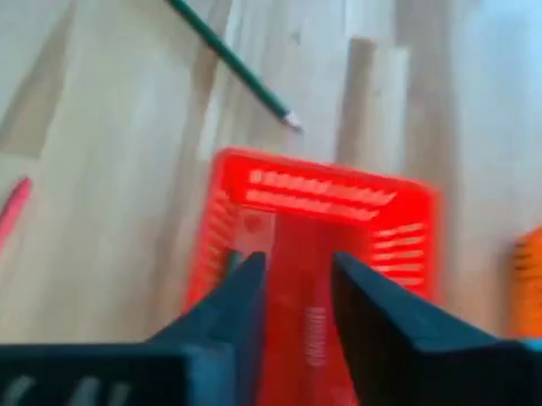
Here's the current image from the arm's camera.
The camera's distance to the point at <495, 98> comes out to 259 mm.
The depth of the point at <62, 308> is 201 mm.
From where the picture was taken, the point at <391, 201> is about 188 mm away.
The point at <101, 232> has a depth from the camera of 212 mm.
